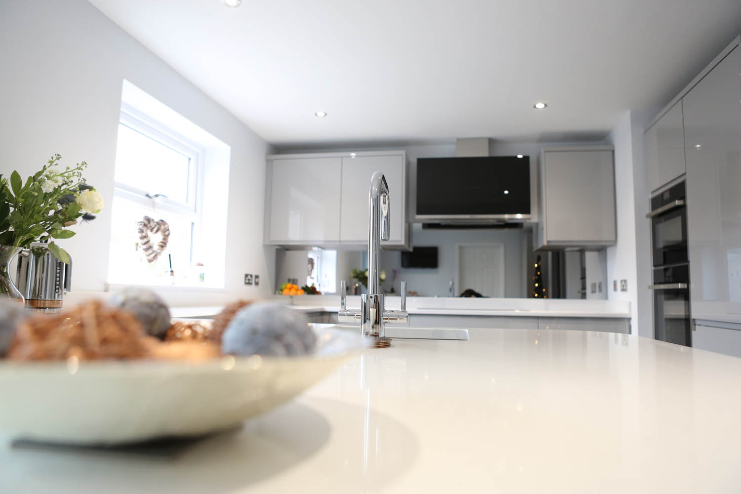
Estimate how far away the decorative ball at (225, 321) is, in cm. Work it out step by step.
Edges: (243, 299), (210, 341)
Actual size: about 3.9 cm
Size in the image = sqrt((243 - 210)^2 + (341 - 299)^2) = 53 px
Focal length: about 490 px
Depth = focal length * actual size / size in the image = 490 * 3.9 / 53 = 36.1 cm
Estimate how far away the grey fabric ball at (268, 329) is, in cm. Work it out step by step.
Edges: (221, 337), (317, 337)
Actual size: about 5.6 cm
Size in the image = 317 - 221 = 96 px
Depth = focal length * actual size / size in the image = 490 * 5.6 / 96 = 28.6 cm
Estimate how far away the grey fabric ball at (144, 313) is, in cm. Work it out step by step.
Edges: (115, 294), (164, 336)
Actual size: about 4.6 cm
Size in the image = sqrt((164 - 115)^2 + (336 - 294)^2) = 65 px
Depth = focal length * actual size / size in the image = 490 * 4.6 / 65 = 34.7 cm
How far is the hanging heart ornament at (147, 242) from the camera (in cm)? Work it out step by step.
Edges: (149, 216), (149, 263)
Actual size: about 31.1 cm
Size in the image = 263 - 216 = 47 px
Depth = focal length * actual size / size in the image = 490 * 31.1 / 47 = 324.2 cm
